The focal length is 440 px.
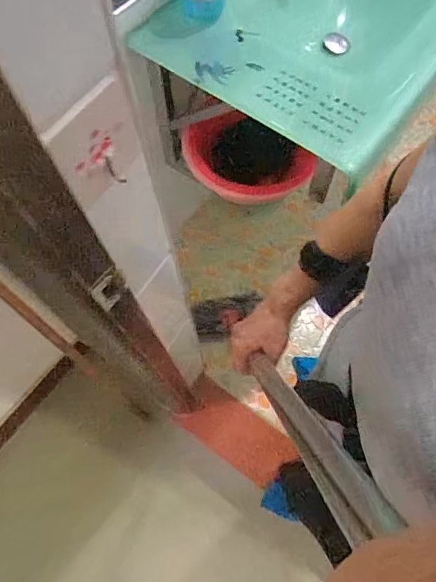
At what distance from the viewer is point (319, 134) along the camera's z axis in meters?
0.697

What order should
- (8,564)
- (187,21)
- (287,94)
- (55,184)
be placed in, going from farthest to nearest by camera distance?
(8,564) > (187,21) > (287,94) > (55,184)

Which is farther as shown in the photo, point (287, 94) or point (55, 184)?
point (287, 94)

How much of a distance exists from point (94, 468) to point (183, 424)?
15.72 inches

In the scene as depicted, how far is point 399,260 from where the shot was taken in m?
0.274

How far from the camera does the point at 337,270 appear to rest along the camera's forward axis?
0.509 meters

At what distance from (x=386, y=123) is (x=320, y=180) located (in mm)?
166

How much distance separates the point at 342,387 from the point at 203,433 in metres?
0.948

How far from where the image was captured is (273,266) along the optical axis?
1558mm

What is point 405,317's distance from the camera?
0.265m

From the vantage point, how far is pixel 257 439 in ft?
4.271

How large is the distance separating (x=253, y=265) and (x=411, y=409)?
1312 mm

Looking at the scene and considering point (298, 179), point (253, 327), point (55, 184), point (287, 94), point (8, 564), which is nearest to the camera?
point (55, 184)

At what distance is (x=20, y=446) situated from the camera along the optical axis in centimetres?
150.9

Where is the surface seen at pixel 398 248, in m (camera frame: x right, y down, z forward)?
(0.116, -0.028, 0.276)

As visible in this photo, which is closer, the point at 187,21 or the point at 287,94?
the point at 287,94

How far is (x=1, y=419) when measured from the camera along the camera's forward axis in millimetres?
1317

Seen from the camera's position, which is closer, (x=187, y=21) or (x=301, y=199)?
(x=187, y=21)

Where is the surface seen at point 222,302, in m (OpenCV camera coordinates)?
(0.015, 0.029, 1.384)

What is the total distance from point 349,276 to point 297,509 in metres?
0.911

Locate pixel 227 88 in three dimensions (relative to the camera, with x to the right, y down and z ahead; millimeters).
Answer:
(17, -356, 732)

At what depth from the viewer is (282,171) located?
1.066 m

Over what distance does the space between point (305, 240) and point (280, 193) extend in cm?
59.3
